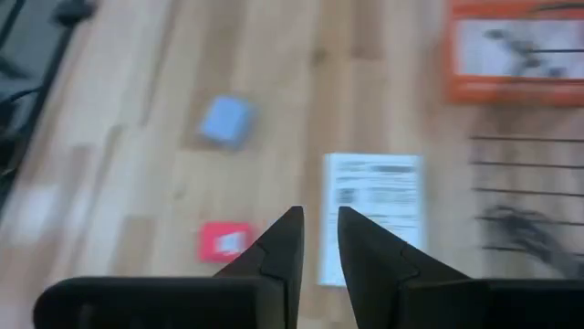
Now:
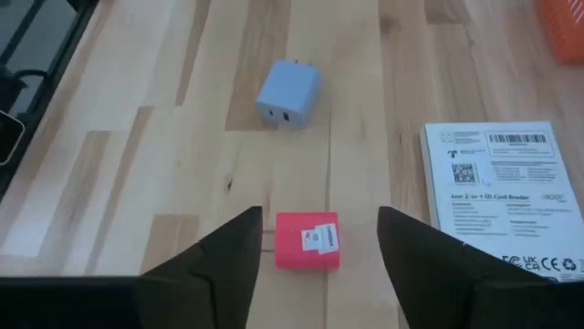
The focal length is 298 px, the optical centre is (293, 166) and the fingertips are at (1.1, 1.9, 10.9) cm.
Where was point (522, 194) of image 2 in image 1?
[385, 213]
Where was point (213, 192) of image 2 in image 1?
[166, 200]
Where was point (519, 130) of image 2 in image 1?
[395, 162]
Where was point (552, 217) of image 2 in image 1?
[402, 231]
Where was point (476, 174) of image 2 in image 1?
[356, 196]
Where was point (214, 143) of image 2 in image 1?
[169, 161]
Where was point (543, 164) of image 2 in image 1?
[406, 191]
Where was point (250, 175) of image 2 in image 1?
[195, 187]
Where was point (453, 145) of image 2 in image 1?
[343, 173]
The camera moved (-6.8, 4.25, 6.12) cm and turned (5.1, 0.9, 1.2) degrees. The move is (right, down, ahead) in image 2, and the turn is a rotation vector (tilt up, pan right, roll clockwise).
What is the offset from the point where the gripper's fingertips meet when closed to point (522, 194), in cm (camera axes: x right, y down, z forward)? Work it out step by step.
Same point in image 1: (385, 213)
Lens distortion: small
Corrected for the turn = (385, 213) rotated by (-5.1, -0.9, -1.2) degrees = (383, 238)
Parallax in x = 383 - 522 = -139 px
Pixels from centre = 383 - 293 = 90 px
Depth = (focal length * move right - pixels from centre * move ahead) / parallax = (298 * (-6.8) - 90 * 6.12) / (-139) = (-2026.4 - 550.8) / (-139) = -2577.2 / (-139) = 18.5 cm
Right of the camera: about 14.4 cm
Down from the camera: about 1.7 cm
Offset = (right, down, depth) - fingertips = (14.4, 1.7, 18.5) - (1.1, 1.9, 10.9) = (13.3, -0.2, 7.6) cm
Between the fingers? no
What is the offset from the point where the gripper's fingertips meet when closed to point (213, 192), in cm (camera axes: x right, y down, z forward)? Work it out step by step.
Same point in image 1: (166, 200)
Lens distortion: small
Corrected for the turn = (166, 200) rotated by (-5.1, -0.9, -1.2) degrees = (160, 230)
Parallax in x = 160 - 213 = -53 px
Pixels from centre = 160 - 293 = -133 px
Depth = (focal length * move right - pixels from centre * move ahead) / parallax = (298 * (-6.8) - (-133) * 6.12) / (-53) = (-2026.4 - (-813.96)) / (-53) = -1212.44 / (-53) = 22.9 cm
Right of the camera = (x - centre x) * depth / focal length = (213 - 293) * 22.9 / 298 = -6.1 cm
Down from the camera = (y - centre y) * depth / focal length = (192 - 166) * 22.9 / 298 = 2.0 cm
Offset = (right, down, depth) - fingertips = (-6.1, 2.0, 22.9) - (1.1, 1.9, 10.9) = (-7.2, 0.1, 12.0) cm
Between the fingers? no
